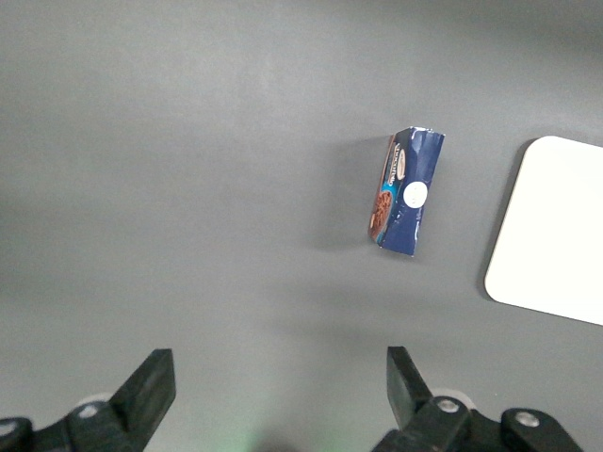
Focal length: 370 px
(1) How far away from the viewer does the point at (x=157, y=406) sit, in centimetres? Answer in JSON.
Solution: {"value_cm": 13.2}
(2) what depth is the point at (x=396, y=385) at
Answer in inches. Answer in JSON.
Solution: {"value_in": 5.2}
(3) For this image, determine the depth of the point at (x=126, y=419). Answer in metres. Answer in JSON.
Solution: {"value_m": 0.110}
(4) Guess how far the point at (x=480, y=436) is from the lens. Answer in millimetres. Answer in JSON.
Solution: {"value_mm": 98}
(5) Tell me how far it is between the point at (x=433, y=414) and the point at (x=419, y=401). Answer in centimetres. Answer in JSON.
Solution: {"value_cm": 1.1}
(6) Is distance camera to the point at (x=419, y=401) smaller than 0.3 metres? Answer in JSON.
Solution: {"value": true}
